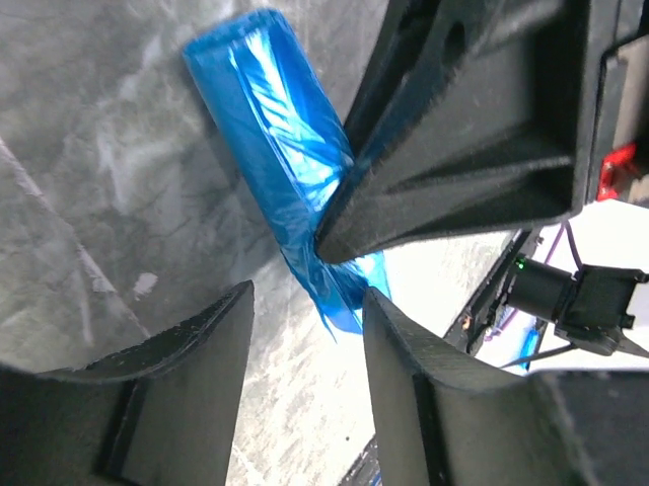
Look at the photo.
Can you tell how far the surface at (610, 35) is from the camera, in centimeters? 8
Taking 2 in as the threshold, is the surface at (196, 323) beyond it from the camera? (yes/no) yes
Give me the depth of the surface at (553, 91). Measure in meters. 0.09
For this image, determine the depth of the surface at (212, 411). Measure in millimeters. 97
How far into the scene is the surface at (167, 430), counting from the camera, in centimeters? 7
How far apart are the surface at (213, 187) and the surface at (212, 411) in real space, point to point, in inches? 3
